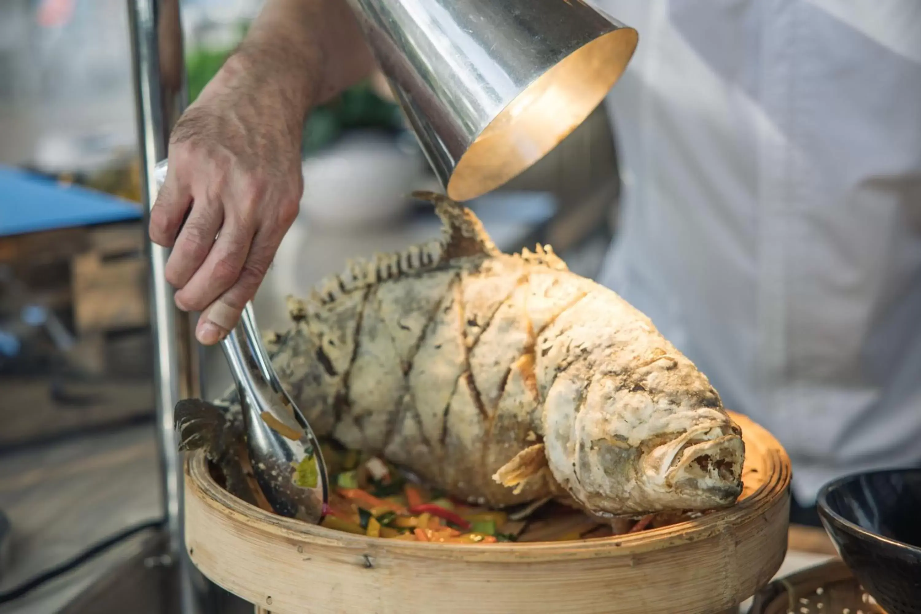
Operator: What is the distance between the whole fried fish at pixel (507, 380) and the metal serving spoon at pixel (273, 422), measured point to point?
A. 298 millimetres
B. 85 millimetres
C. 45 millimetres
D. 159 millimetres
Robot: D
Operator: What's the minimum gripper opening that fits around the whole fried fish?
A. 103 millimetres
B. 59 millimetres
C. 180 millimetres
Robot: C
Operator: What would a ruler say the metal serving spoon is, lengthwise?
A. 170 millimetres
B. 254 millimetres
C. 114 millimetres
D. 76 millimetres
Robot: B
